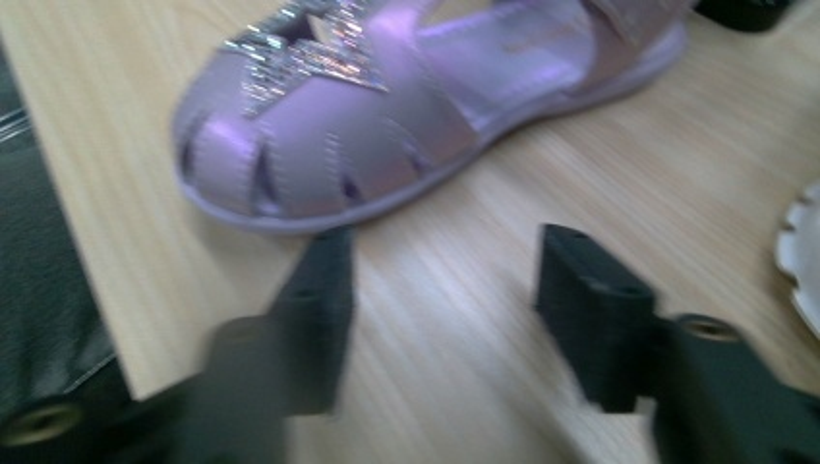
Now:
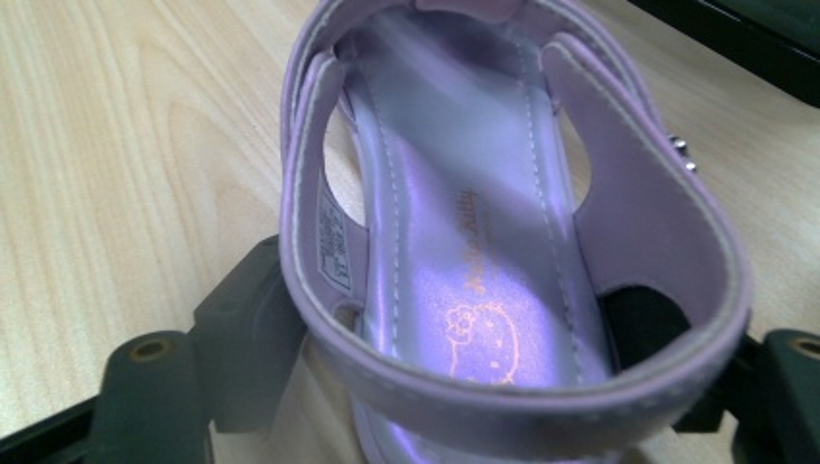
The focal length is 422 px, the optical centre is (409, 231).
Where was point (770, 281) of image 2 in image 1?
[695, 156]
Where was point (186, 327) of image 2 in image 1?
hidden
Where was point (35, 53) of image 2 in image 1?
[90, 18]
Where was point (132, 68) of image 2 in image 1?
[173, 27]
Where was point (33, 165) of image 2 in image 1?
[103, 102]
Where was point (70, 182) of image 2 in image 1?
[135, 113]
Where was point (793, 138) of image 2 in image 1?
[719, 55]
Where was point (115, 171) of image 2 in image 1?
[170, 103]
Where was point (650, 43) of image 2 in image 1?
out of view
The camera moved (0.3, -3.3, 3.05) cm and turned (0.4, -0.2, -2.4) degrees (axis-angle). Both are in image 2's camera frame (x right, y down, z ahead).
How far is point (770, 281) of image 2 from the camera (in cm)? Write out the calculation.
In image 1: (695, 156)
Lens distortion: small
Corrected for the turn = (695, 156) rotated by (-0.4, 0.2, 2.4) degrees = (700, 171)
Parallax in y = 171 - 281 = -110 px
Pixels from centre = 171 - 231 = -60 px
Depth = (focal length * move down - pixels from centre * move ahead) / parallax = (422 * (-3.3) - (-60) * 3.05) / (-110) = (-1392.6 - (-183)) / (-110) = -1209.6 / (-110) = 11.0 cm
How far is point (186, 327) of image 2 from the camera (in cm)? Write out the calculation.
In image 1: hidden, so can't triangulate
Depth by eye: about 10.4 cm
